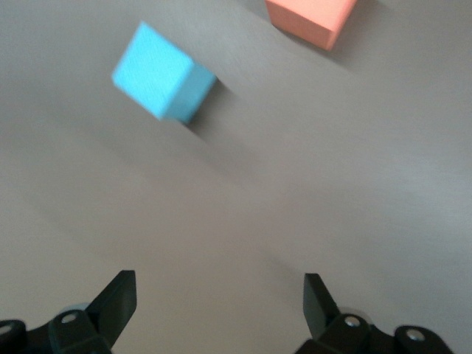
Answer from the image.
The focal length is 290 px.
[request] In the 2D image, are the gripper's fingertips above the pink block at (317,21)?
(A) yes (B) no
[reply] B
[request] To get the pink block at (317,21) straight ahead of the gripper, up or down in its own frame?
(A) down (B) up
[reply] B
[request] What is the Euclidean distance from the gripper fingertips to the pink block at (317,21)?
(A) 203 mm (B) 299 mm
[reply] A
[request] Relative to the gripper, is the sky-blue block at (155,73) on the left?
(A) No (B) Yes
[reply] B
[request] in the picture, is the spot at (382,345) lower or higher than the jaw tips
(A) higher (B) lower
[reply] B
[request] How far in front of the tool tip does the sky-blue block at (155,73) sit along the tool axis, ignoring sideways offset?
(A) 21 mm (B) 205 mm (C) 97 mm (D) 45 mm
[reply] C
